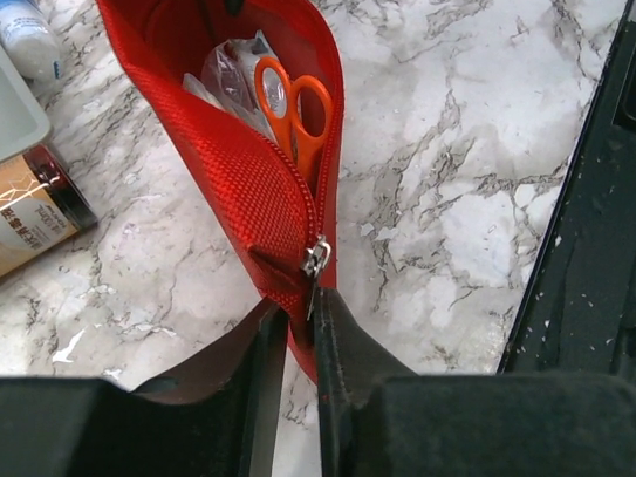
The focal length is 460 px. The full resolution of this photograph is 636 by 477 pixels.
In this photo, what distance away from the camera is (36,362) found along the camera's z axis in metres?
0.206

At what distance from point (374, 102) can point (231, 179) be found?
192 millimetres

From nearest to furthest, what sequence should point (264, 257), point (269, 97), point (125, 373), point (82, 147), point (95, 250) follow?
point (264, 257)
point (269, 97)
point (125, 373)
point (95, 250)
point (82, 147)

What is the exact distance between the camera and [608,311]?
0.709ft

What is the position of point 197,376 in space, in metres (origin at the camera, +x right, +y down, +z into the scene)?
(-0.021, 0.024, 0.078)

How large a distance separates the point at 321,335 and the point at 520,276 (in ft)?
0.521

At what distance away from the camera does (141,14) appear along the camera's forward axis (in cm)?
17.0

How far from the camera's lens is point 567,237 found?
237 mm

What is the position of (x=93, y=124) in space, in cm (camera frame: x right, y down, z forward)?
(-13.7, -6.9, 27.9)

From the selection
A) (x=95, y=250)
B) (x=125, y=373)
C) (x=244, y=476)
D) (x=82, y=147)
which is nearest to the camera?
(x=244, y=476)

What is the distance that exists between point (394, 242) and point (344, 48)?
0.501 feet

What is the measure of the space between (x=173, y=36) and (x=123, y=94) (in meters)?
0.129

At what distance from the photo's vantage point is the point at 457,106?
0.284m

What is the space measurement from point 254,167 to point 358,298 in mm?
115

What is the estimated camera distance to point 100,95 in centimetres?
29.2

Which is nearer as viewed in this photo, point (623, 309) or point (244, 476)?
point (244, 476)

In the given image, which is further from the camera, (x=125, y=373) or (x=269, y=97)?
(x=125, y=373)

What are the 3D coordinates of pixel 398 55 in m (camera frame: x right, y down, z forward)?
(0.054, -0.123, 0.308)

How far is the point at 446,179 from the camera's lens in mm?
256

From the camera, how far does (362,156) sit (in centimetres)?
26.5

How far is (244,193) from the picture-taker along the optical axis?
0.117 meters

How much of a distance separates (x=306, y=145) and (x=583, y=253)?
165 mm
